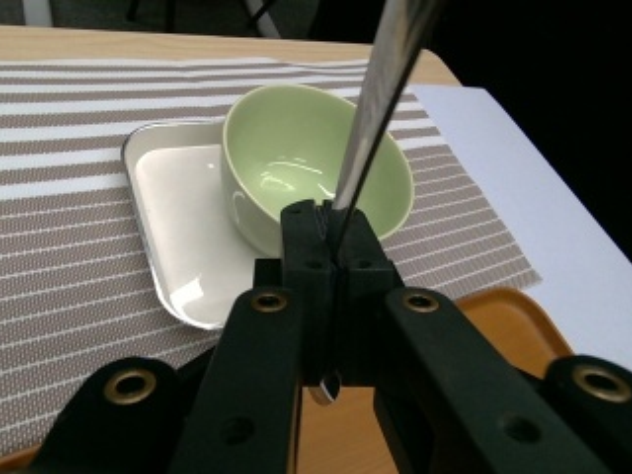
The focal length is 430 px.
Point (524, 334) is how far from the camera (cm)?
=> 32.6 centimetres
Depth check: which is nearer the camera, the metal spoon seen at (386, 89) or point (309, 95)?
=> the metal spoon seen at (386, 89)
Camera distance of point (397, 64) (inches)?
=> 2.4 inches
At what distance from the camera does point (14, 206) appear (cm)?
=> 23.5 centimetres
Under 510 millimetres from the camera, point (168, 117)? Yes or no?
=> yes
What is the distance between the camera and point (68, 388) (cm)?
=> 19.9 centimetres
